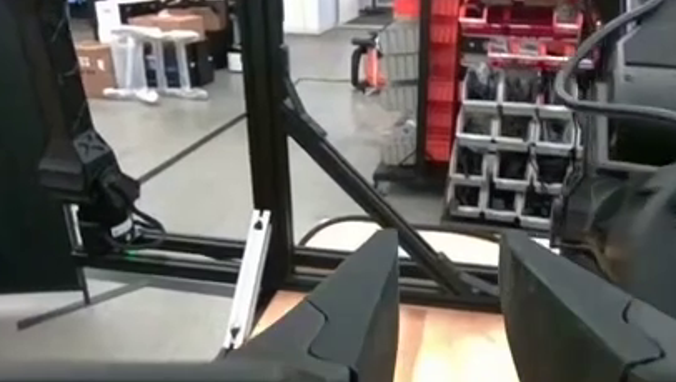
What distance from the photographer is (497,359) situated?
0.540 meters

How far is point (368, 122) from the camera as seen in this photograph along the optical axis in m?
3.871

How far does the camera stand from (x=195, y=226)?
2.663m

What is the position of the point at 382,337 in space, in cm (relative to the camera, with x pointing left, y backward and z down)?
(-0.6, -7.6, 2.0)

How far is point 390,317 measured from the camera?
0.278ft

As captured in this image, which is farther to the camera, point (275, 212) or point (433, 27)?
point (433, 27)

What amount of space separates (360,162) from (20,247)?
176.2 centimetres

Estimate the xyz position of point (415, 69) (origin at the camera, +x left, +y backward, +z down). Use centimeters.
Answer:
(-38.0, -255.2, -59.1)

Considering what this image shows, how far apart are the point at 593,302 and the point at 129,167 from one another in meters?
3.517

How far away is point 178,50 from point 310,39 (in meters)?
1.631

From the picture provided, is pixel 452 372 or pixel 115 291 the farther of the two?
pixel 115 291

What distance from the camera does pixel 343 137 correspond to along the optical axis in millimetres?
3604

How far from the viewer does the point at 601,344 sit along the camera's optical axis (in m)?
0.061

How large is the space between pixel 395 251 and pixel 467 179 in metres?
2.171

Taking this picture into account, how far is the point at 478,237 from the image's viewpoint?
760 millimetres

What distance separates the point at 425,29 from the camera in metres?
2.384

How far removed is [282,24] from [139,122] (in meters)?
3.899

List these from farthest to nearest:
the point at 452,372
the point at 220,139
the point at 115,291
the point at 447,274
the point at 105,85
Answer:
1. the point at 105,85
2. the point at 220,139
3. the point at 115,291
4. the point at 447,274
5. the point at 452,372

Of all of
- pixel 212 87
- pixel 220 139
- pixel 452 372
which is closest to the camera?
pixel 452 372

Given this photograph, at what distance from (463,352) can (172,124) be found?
386.0 centimetres

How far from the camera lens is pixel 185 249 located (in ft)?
2.425

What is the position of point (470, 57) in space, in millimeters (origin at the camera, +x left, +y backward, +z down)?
(-556, -2169, -558)

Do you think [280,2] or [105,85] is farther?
[105,85]
